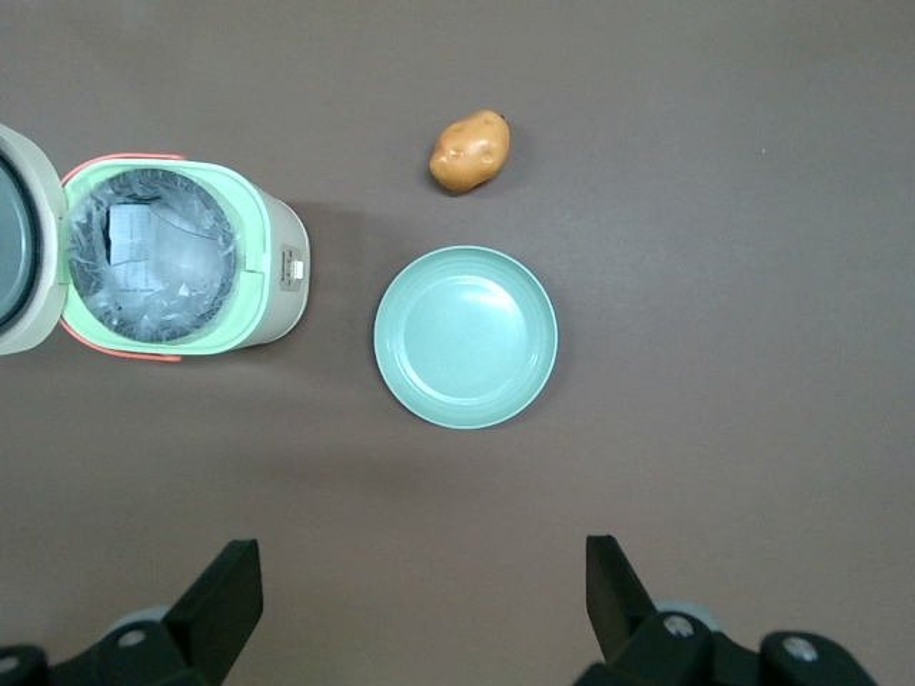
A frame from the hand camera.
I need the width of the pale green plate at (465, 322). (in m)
0.197 meters
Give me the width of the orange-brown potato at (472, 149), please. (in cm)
8.9 centimeters
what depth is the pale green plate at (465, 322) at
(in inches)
24.1 inches
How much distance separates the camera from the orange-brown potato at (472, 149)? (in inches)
21.8 inches
